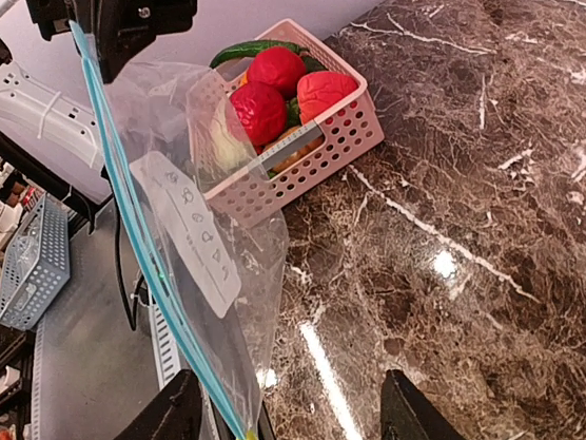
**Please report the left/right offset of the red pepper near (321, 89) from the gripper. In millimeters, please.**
right: 30

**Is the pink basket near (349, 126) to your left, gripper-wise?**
Nope

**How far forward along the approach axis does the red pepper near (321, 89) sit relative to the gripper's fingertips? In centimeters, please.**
28.8

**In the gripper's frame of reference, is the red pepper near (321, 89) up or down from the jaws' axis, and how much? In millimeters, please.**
up: 44

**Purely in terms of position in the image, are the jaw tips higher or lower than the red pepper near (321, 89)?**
Lower

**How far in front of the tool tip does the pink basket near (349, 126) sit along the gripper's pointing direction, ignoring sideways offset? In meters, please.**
0.297

